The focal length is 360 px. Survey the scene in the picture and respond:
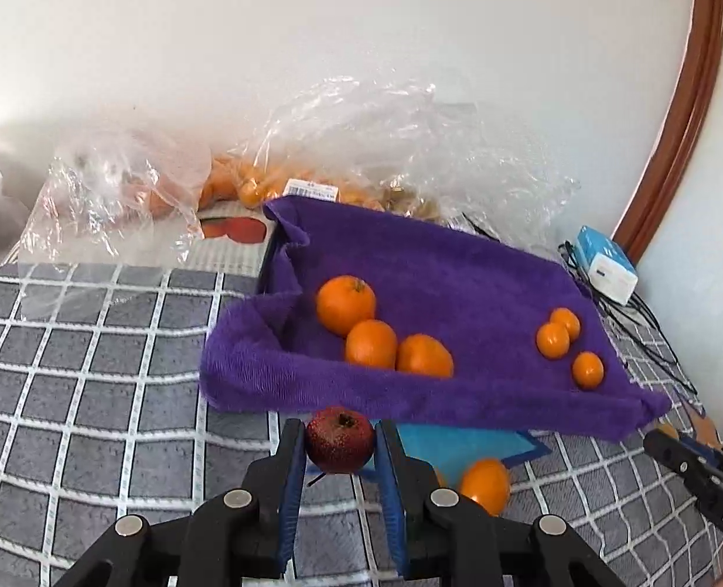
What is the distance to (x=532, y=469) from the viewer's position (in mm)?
207

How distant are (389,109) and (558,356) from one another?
32.1cm

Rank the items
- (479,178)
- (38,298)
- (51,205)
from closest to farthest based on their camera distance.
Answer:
(38,298)
(51,205)
(479,178)

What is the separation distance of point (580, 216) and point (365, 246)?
0.48 metres

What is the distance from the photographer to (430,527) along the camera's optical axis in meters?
0.07

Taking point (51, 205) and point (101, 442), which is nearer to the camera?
point (101, 442)

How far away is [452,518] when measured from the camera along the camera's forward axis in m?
0.07

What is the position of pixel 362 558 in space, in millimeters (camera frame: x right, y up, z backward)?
(3, -126, -139)

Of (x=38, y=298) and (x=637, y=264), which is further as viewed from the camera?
(x=637, y=264)

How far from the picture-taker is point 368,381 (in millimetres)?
191

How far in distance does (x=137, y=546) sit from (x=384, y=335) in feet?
0.57

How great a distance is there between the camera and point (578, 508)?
0.606 ft

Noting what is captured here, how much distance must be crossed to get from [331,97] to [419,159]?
135 millimetres

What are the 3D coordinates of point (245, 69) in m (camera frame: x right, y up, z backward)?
(-0.133, 0.279, -0.362)

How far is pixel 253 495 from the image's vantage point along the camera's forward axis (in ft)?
0.23

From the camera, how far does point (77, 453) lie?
13.3 cm

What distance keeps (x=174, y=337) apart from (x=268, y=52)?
0.35 m

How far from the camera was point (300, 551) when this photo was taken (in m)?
0.14

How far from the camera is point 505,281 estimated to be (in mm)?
380

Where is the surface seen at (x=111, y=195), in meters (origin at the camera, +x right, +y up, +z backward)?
(-0.216, 0.094, -0.253)

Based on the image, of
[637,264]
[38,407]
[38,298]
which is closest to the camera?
[38,407]

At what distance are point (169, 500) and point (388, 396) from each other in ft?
0.43

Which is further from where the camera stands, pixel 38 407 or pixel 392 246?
pixel 392 246
